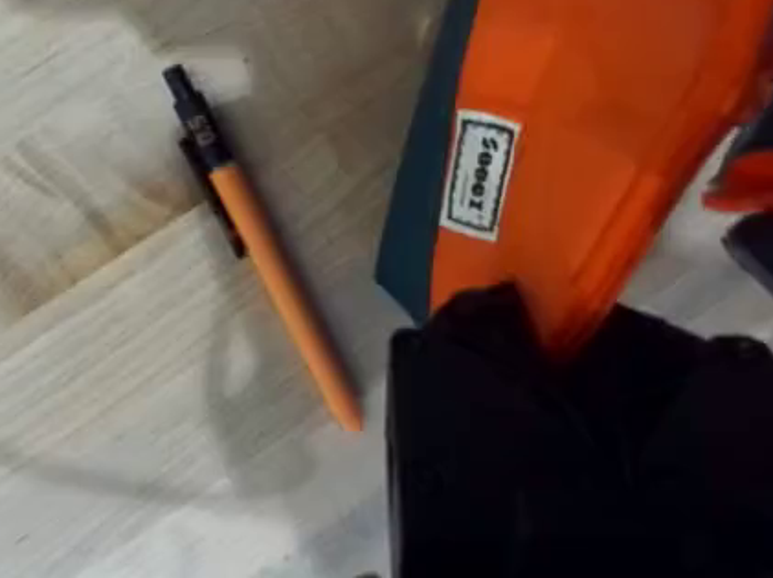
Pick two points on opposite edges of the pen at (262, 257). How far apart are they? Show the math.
True size ≈ 14.5 cm
Edges: (165, 70), (354, 431)
Size in the image = √((354 − 165)² + (431 − 70)²) = 407 px
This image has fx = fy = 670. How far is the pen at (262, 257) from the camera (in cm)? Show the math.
Distance from the camera = focal length × true size / size in the image = 670 × 14.5 / 407 = 23.9 cm
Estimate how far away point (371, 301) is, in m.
0.250
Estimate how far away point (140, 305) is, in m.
0.227
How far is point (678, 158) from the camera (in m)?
0.148
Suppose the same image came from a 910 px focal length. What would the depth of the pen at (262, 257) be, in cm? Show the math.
Distance from the camera = focal length × true size / size in the image = 910 × 14.5 / 407 = 32.4 cm
